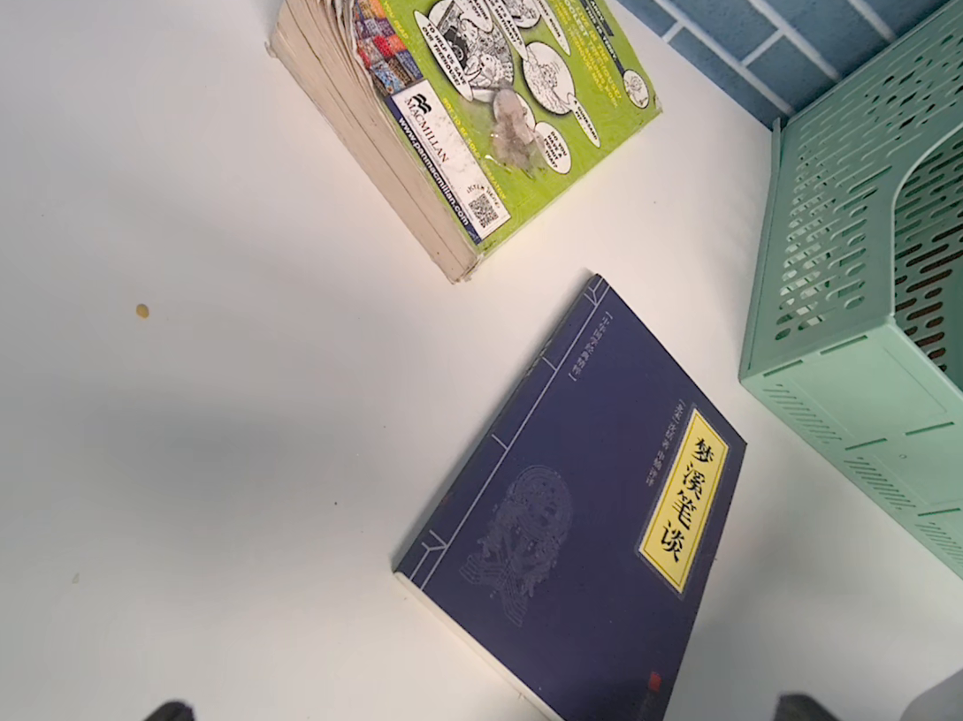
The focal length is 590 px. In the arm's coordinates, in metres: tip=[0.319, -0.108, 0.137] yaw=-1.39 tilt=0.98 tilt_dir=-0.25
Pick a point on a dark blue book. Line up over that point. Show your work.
Dark blue book: at (560, 556)
Spot straight below the gripper: (282, 668)
Error right in the image ≈ 0.112 m
Error up in the image ≈ 0.038 m
Image right, in the arm's axes = (cos(yaw), sin(yaw)) = (cos(-1.39), sin(-1.39)) = (0.180, -0.984)
Image up, in the arm's axes = (-sin(yaw), cos(yaw)) = (0.984, 0.180)
Move = error right × image right + error up × image up = 0.112 × (0.180, -0.984) + 0.038 × (0.984, 0.180) = (0.058, -0.103) m
New position = tip + move = (0.319, -0.108) + (0.058, -0.103) = (0.377, -0.211) m
Length of the move = √(0.058² + (-0.103)²) = 0.118 m
Lined up before moving (within 0.02 m)? 0.118 ≥ 0.02, so no
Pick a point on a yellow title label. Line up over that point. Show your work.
Yellow title label: at (690, 489)
Spot straight below the gripper: (282, 668)
Error right in the image ≈ 0.196 m
Error up in the image ≈ 0.073 m
Image right, in the arm's axes = (cos(yaw), sin(yaw)) = (cos(-1.39), sin(-1.39)) = (0.180, -0.984)
Image up, in the arm's axes = (-sin(yaw), cos(yaw)) = (0.984, 0.180)
Move = error right × image right + error up × image up = 0.196 × (0.180, -0.984) + 0.073 × (0.984, 0.180) = (0.107, -0.180) m
New position = tip + move = (0.319, -0.108) + (0.107, -0.180) = (0.426, -0.288) m
Length of the move = √(0.107² + (-0.180)²) = 0.209 m
Lined up before moving (within 0.02 m)? 0.209 ≥ 0.02, so no
